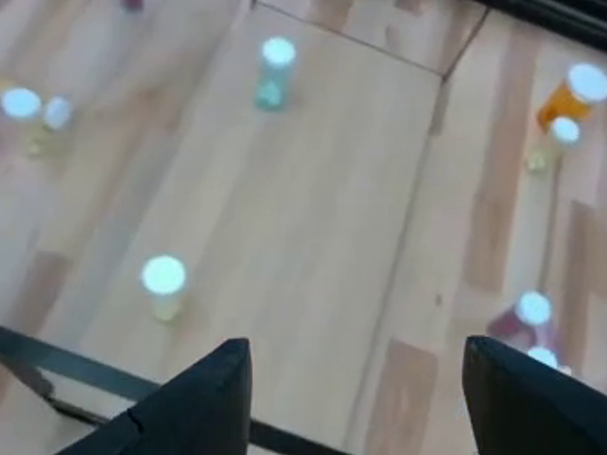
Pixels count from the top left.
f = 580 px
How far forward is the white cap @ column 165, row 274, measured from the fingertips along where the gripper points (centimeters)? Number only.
24.1
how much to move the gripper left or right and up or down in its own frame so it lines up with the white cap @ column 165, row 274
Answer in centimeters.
left 9.8 and down 7.5
